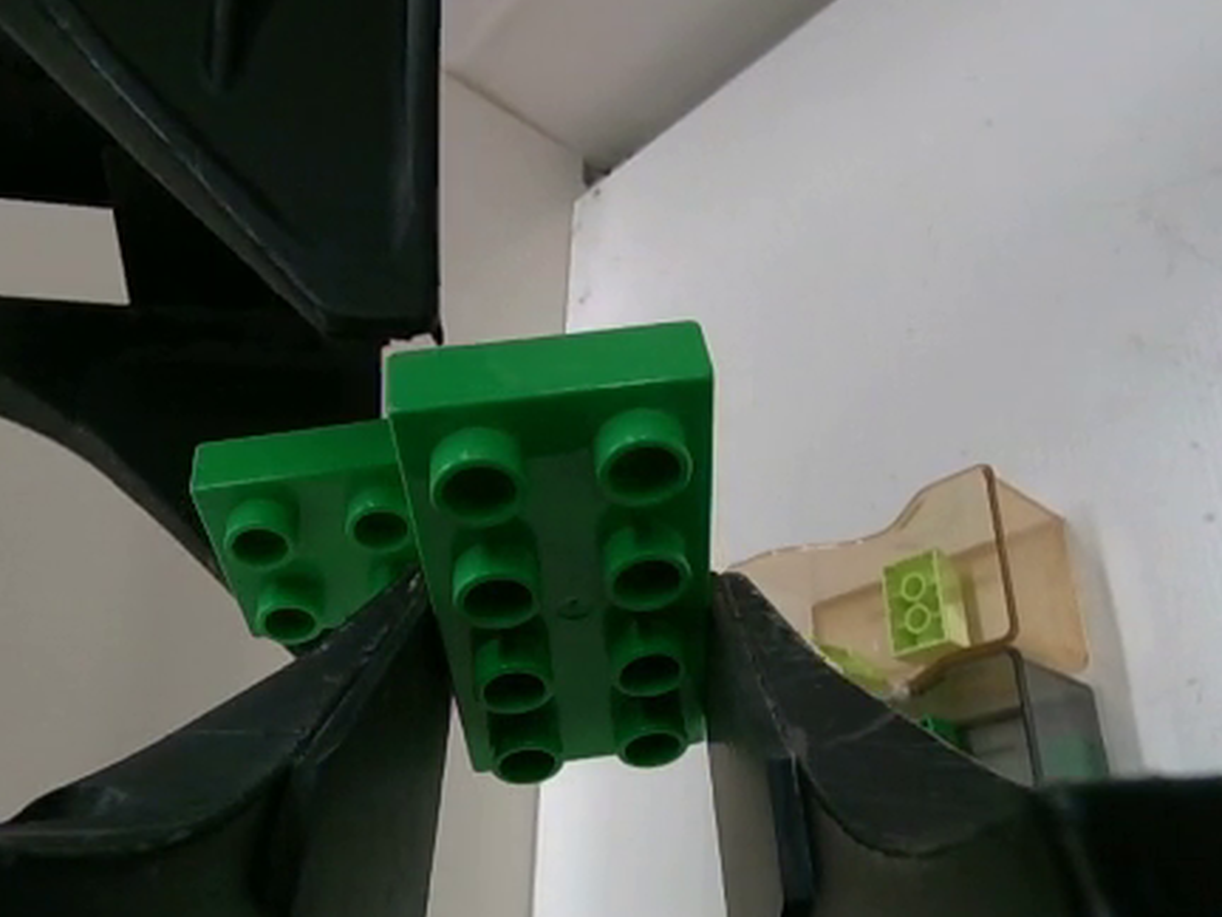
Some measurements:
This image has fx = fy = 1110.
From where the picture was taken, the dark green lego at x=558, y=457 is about 11 centimetres away.
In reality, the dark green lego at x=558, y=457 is 3 centimetres wide.
